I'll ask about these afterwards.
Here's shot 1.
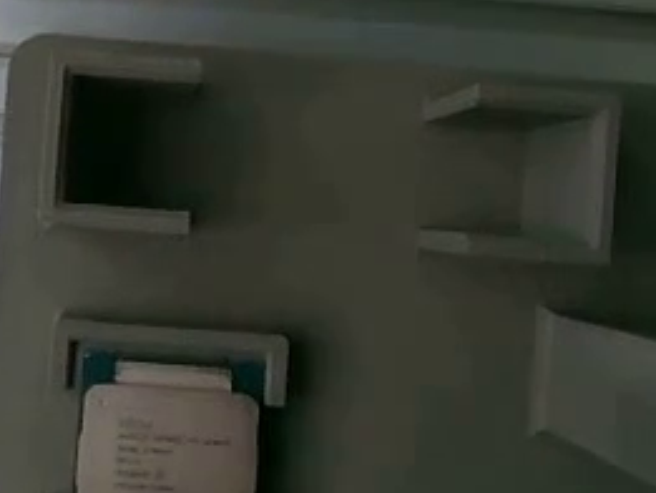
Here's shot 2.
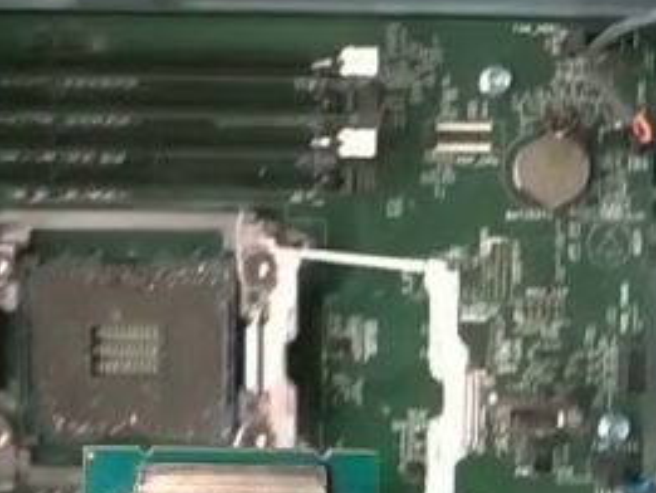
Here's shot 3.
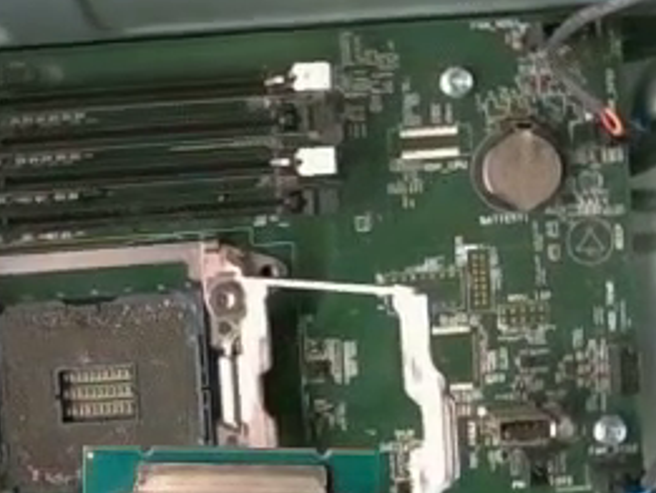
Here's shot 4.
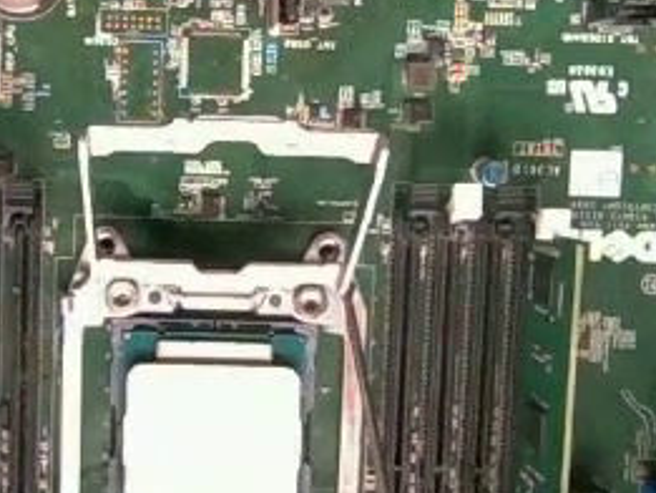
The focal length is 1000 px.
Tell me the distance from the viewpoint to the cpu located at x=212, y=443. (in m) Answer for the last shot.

0.249 m

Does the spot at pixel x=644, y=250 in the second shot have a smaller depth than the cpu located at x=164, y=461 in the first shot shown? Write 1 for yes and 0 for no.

0

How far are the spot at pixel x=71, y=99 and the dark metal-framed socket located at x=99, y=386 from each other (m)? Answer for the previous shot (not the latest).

0.075 m

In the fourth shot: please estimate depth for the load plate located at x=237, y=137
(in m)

0.249 m

